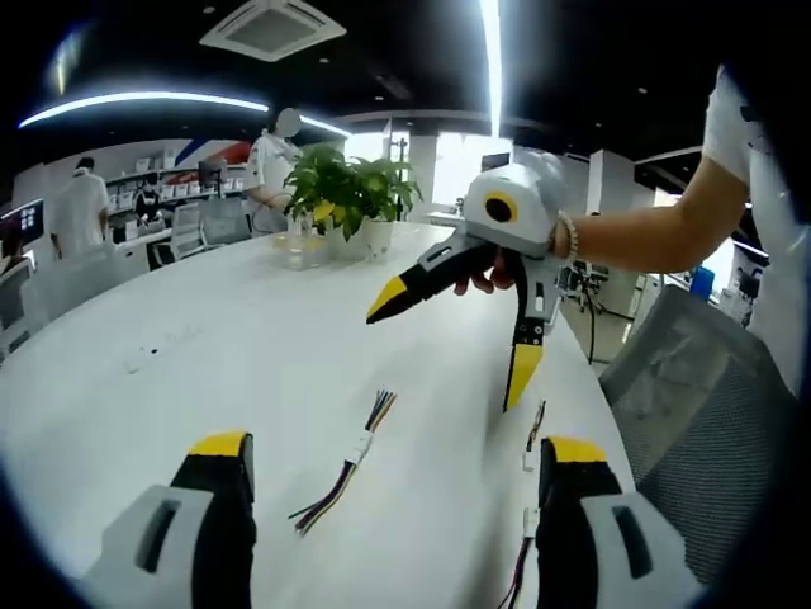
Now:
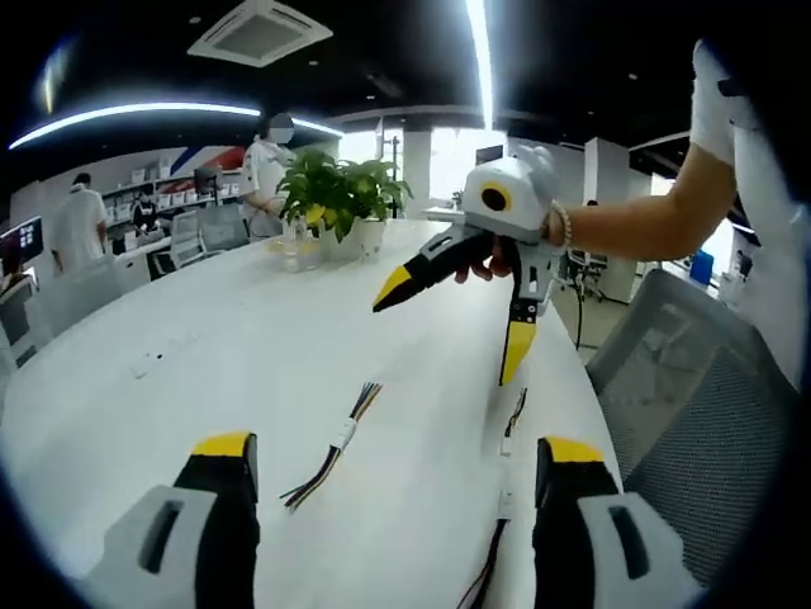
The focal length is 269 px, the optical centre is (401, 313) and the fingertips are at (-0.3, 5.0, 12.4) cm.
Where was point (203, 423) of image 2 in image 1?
[202, 420]
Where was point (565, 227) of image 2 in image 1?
[571, 239]
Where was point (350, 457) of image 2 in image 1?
[365, 472]
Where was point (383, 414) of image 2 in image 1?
[397, 425]
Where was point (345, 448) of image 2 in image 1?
[360, 463]
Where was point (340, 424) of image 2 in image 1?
[355, 437]
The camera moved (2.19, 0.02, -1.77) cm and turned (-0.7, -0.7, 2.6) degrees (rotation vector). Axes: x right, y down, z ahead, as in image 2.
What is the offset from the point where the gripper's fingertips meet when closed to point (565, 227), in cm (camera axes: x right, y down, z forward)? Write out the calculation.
Same point in image 1: (571, 239)
Lens distortion: too large to triangulate
Estimated depth ~ 23.1 cm
Right of the camera ~ 17.1 cm
Down from the camera ~ -9.0 cm
Offset = (right, down, depth) - fingertips = (17.1, -9.0, 23.1) - (-0.3, 5.0, 12.4) = (17.4, -14.0, 10.7) cm
Between the fingers? no
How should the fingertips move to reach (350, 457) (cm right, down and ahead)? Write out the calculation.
Same point in image 1: (365, 472)
Lens distortion: too large to triangulate
Estimated depth ~ 19.4 cm
Right of the camera ~ -4.2 cm
Down from the camera ~ 11.7 cm
Offset = (right, down, depth) - fingertips = (-4.2, 11.7, 19.4) - (-0.3, 5.0, 12.4) = (-3.9, 6.7, 7.0) cm
Between the fingers? no
